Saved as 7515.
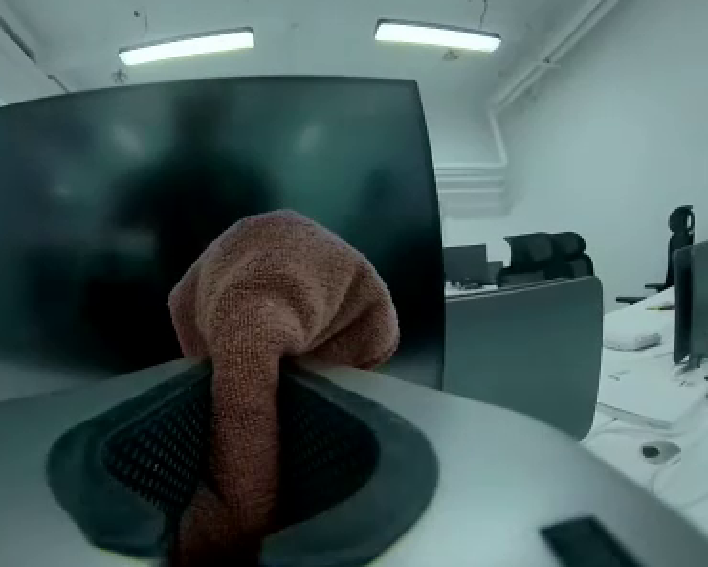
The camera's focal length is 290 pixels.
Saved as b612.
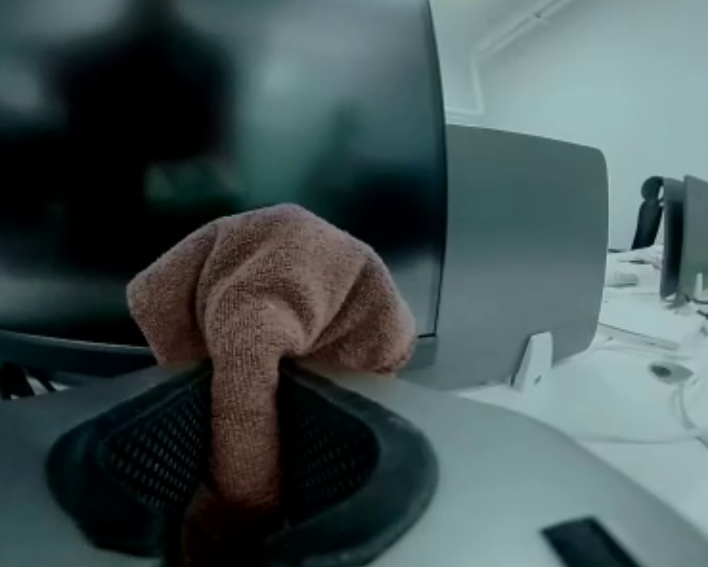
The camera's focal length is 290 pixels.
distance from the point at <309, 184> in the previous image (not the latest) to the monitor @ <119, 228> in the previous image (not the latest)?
approx. 15.8 cm
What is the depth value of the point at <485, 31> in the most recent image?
approx. 266.0 cm
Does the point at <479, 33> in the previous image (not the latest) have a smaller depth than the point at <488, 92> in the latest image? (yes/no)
yes
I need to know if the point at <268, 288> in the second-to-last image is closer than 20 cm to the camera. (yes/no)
yes
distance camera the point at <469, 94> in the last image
approx. 298.3 cm
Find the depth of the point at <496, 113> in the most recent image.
approx. 297.1 cm
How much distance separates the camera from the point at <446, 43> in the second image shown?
approx. 276.5 cm
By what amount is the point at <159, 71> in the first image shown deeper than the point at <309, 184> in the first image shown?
approx. 181.4 cm
